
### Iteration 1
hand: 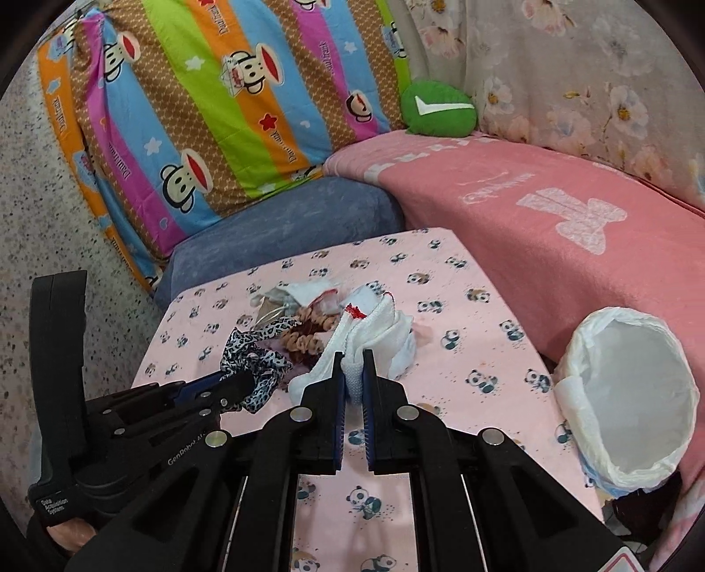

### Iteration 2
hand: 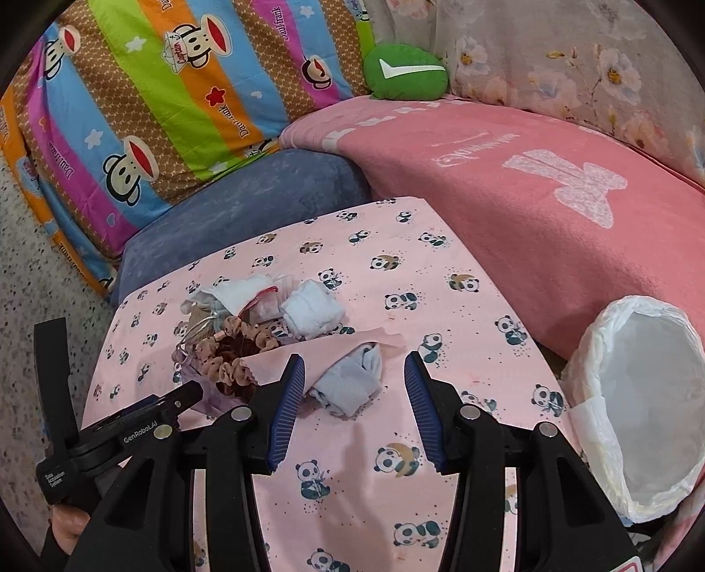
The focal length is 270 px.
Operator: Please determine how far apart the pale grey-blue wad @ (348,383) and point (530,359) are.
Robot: 166 mm
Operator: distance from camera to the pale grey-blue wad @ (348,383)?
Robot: 199 mm
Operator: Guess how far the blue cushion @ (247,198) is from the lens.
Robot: 618 mm
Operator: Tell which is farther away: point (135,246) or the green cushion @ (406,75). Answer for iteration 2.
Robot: the green cushion @ (406,75)
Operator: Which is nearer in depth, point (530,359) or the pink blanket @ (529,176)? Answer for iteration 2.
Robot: point (530,359)
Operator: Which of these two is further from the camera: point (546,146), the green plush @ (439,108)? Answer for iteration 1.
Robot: the green plush @ (439,108)
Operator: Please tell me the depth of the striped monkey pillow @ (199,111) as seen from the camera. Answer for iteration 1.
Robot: 622 mm
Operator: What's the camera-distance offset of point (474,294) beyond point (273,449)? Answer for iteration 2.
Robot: 202 mm
